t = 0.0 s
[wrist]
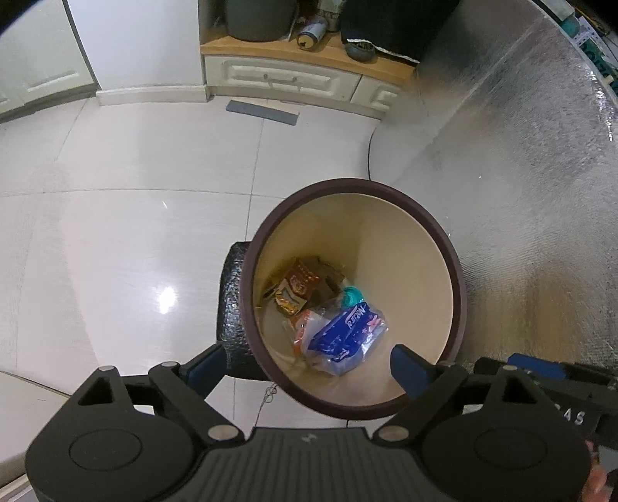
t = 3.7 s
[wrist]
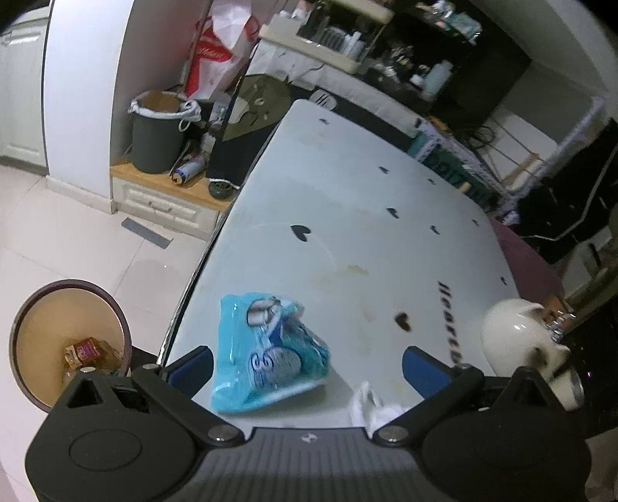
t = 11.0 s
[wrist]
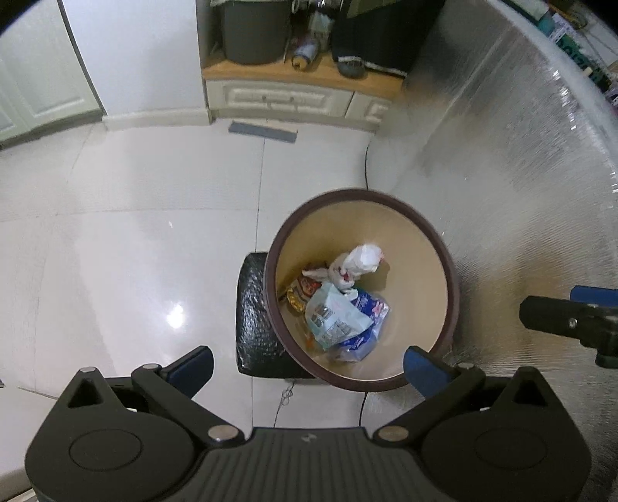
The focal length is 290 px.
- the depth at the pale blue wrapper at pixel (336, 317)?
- 0.461 m
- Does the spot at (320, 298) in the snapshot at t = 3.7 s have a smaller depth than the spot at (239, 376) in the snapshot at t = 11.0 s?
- yep
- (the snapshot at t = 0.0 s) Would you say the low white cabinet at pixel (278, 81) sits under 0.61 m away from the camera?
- nope
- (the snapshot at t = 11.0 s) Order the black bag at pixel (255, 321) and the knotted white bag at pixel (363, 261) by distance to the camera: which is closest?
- the knotted white bag
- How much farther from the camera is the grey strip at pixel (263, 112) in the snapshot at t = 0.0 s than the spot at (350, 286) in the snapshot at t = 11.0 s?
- 0.335 m
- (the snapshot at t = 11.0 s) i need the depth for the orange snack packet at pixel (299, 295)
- 0.506 m
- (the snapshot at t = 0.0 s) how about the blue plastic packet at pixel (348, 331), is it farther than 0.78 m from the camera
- nope
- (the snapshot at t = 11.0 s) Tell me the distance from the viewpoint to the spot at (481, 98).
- 0.361 m
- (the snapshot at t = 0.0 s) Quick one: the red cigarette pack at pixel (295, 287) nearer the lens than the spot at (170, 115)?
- yep
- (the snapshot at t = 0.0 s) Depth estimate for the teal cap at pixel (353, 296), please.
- 0.513 m
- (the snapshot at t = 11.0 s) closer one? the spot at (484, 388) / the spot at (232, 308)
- the spot at (484, 388)
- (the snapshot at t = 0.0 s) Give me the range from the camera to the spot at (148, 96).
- 0.750 m
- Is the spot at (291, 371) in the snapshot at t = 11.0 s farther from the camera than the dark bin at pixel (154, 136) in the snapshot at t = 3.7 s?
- nope
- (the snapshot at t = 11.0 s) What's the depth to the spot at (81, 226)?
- 0.754 m
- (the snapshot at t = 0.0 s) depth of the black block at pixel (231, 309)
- 0.519 m
